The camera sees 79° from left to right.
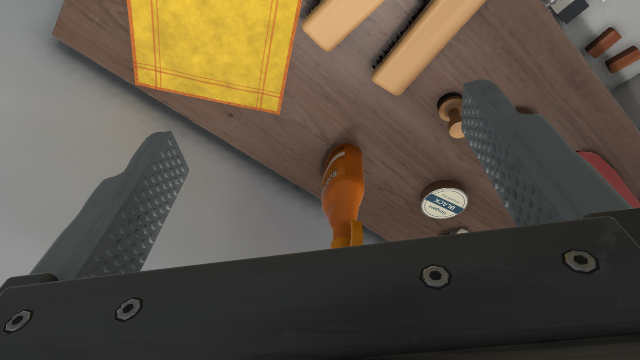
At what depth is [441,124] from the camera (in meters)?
0.559

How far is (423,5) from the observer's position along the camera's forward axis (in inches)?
17.32

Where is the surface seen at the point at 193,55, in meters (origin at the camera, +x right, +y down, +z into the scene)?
(-0.162, -0.159, 0.496)

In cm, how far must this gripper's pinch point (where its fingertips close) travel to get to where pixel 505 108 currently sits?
6.7

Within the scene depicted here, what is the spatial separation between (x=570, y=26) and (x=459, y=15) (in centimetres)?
40.7

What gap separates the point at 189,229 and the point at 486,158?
0.426 metres

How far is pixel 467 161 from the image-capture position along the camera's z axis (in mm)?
606

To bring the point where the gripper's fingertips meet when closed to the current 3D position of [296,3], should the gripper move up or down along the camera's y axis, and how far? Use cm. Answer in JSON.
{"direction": "up", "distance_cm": 18.4}

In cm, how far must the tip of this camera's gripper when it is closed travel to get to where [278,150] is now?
45.7

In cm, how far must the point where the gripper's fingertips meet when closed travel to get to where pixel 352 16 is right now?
31.5

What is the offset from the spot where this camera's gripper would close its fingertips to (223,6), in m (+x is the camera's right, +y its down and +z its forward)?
(-0.111, -0.183, 0.301)

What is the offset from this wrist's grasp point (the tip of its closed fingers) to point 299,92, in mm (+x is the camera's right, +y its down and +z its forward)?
(-26, -100, 379)

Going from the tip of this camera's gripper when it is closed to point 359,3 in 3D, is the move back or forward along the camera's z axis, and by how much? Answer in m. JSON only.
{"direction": "forward", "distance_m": 0.260}

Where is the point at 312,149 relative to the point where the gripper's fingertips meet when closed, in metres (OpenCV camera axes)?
(-0.010, -0.028, 0.448)

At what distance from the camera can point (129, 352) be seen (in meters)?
0.058

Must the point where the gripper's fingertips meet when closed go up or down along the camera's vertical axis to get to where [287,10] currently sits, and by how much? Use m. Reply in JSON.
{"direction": "up", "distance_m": 0.179}

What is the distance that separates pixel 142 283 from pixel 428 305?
0.161 feet

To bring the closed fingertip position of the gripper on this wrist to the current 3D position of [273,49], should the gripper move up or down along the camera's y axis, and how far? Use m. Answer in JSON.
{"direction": "up", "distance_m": 0.145}

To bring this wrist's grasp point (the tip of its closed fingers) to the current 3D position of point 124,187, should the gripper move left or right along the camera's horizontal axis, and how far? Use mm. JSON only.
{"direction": "left", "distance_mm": 60}

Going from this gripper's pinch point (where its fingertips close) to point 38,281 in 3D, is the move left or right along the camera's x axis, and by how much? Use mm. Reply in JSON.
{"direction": "left", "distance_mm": 63}
